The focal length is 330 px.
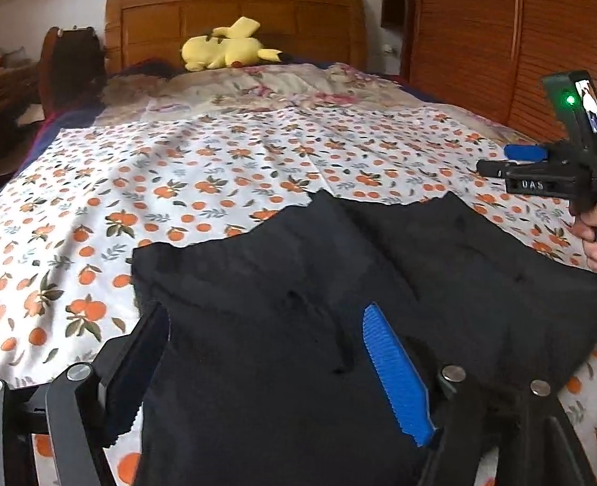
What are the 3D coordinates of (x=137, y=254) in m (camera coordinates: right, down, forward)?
(-0.185, 0.015, 0.343)

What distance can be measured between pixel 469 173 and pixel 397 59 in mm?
1666

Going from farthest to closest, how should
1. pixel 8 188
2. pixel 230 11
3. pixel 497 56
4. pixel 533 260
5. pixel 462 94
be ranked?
pixel 230 11 > pixel 462 94 > pixel 497 56 > pixel 8 188 > pixel 533 260

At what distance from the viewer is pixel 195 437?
0.183 metres

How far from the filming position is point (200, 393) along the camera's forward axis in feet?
0.693

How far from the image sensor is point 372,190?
0.534m

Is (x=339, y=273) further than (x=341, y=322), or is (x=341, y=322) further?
(x=339, y=273)

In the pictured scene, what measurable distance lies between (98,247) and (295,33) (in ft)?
5.494

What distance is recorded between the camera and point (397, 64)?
6.216ft

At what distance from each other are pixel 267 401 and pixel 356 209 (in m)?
0.290

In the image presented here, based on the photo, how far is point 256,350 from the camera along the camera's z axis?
240 mm

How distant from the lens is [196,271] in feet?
1.024

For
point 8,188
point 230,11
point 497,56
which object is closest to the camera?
point 8,188

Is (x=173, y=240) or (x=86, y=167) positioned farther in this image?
(x=86, y=167)

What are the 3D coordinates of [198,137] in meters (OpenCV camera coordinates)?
(-0.234, -0.248, 0.712)

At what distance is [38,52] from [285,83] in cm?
150.5

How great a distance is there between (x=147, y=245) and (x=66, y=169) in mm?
420

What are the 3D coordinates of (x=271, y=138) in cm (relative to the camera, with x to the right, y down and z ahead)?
(-6.2, -24.2, 72.8)

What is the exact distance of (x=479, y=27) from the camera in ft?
3.147

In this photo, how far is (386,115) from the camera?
96.7cm

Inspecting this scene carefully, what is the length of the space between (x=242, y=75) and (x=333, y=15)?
78.7 centimetres

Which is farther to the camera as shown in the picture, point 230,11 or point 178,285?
point 230,11

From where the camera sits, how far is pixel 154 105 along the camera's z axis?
99.1 cm
